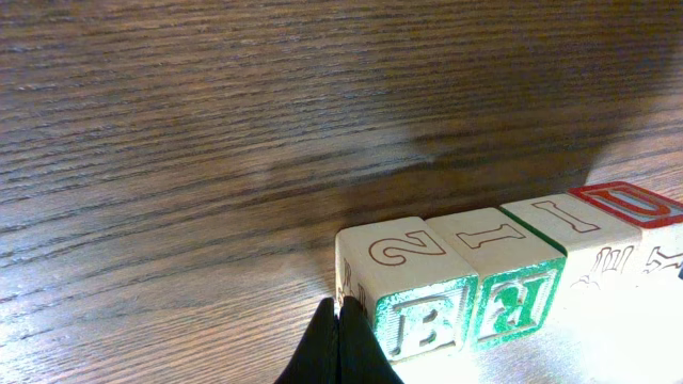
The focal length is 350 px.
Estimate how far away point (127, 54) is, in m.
0.070
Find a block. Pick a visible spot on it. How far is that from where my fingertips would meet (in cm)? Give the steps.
Where the fingertips would meet: at (339, 315), depth ≈ 9.5 cm
Block: at (518, 265), depth ≈ 9.5 cm
Ahead = object depth - fingertip depth = 9.5 - 9.5 = 0.0 cm
Right of the fingertips ≈ 4.9 cm
Down from the fingertips ≈ -1.4 cm
Total distance = sqrt(ahead^2 + right^2 + down^2) = sqrt(0.0^2 + 4.9^2 + (-1.4)^2) = 5.1 cm
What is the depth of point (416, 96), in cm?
9.8
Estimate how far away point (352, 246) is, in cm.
9.9
